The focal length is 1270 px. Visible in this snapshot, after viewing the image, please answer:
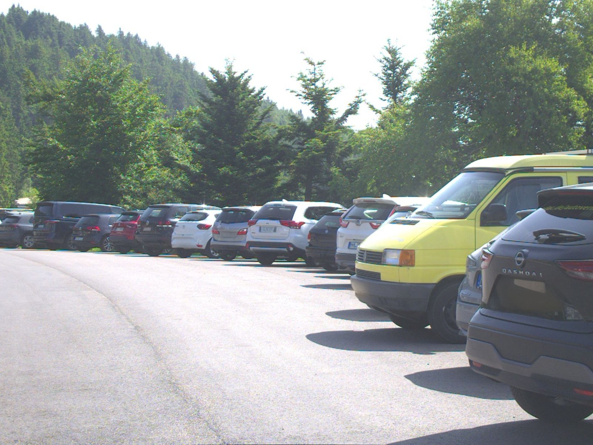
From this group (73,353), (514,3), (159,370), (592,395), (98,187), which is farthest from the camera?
(98,187)

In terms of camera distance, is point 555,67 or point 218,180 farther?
point 218,180

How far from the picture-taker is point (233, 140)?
54.2 meters

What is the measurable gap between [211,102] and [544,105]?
76.3 ft

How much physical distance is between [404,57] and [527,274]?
147 feet

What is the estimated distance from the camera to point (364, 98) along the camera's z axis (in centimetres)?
5285

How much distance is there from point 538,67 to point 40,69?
4121 centimetres

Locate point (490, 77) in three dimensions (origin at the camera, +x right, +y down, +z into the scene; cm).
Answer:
(529, -392, 3461)

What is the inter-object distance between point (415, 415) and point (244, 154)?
44303 mm

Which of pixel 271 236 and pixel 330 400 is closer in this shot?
pixel 330 400

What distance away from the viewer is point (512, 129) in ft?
112

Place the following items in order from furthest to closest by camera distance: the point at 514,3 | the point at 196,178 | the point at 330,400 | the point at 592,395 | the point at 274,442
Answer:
1. the point at 196,178
2. the point at 514,3
3. the point at 330,400
4. the point at 274,442
5. the point at 592,395

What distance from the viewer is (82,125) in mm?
60554

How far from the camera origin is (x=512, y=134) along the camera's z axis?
113 ft

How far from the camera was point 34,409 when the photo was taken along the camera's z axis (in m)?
8.90

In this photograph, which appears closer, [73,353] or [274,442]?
[274,442]

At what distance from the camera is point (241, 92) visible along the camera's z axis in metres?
52.7

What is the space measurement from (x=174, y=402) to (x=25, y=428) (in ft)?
4.25

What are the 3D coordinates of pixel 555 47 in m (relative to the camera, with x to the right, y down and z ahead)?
(6.99, -4.70, 34.41)

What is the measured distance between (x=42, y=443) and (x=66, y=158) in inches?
2064

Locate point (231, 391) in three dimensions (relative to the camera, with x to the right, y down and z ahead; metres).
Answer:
(-0.49, 1.27, 9.60)

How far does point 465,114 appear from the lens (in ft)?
117

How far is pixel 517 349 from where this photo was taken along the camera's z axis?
747 cm
